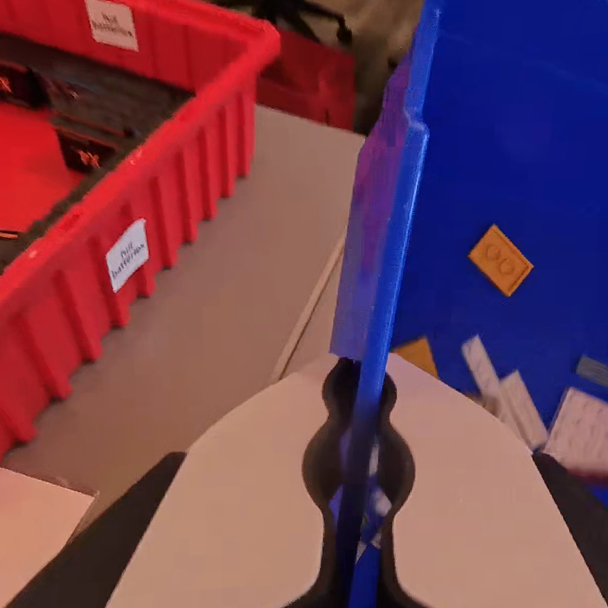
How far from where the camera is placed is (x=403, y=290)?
0.705ft

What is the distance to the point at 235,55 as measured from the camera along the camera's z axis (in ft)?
1.588

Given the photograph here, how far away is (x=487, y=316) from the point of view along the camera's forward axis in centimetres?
21.7

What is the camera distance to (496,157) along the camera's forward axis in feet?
0.681

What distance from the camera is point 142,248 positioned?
1.228 ft

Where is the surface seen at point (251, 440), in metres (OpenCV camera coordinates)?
(-0.009, 0.024, 0.096)

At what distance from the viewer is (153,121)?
1.531 feet

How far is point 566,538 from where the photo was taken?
71 mm

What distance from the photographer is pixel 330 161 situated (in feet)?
1.796

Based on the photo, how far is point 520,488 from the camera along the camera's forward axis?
0.081 meters
